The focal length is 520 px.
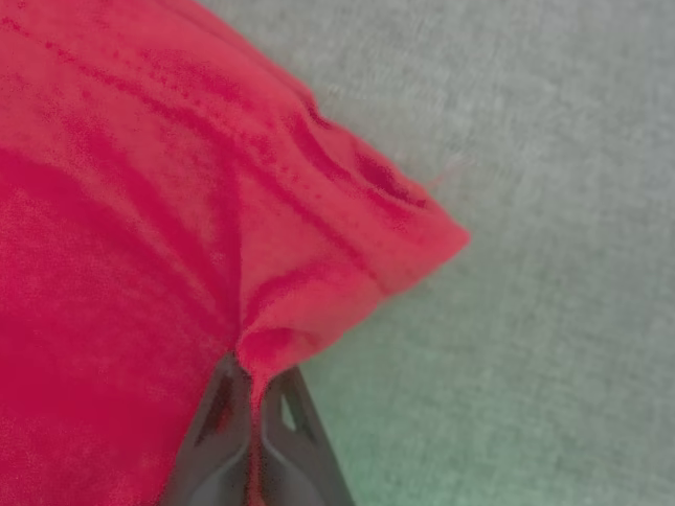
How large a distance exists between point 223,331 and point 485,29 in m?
0.098

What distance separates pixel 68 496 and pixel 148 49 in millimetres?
86

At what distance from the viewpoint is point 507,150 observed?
0.438 feet

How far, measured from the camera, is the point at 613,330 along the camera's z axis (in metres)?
0.135

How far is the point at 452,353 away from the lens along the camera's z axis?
12.4cm

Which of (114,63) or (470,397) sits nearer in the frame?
(114,63)

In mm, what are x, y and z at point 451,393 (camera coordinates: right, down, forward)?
(25, 32, 123)

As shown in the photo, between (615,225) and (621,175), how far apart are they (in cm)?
1.3

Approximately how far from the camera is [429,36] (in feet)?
0.435

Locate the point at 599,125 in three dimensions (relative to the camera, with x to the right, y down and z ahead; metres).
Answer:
(0.063, -0.031, 0.140)

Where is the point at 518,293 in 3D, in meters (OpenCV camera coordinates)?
(0.041, 0.010, 0.129)

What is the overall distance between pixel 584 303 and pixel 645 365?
22 mm

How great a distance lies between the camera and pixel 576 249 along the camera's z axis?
0.134m

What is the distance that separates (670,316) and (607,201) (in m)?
0.032

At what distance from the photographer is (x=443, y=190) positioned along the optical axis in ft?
0.421

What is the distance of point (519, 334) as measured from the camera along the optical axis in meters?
0.128

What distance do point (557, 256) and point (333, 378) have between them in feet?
0.200

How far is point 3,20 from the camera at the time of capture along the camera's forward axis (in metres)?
0.097

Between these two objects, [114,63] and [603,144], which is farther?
[603,144]

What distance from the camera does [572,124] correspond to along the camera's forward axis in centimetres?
13.9

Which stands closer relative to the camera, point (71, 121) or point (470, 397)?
point (71, 121)
